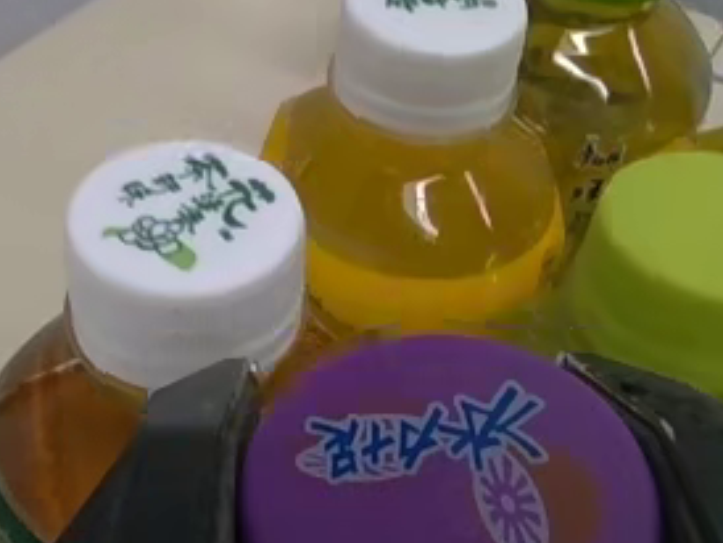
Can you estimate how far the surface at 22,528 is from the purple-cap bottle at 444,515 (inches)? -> 3.6 in.
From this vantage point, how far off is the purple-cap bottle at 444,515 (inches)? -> 2.8 in.
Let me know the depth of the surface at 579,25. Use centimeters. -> 21.5 cm.
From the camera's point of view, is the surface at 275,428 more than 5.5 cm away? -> Yes.
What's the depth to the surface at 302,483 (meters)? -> 0.074 m.
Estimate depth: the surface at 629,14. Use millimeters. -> 214 mm.
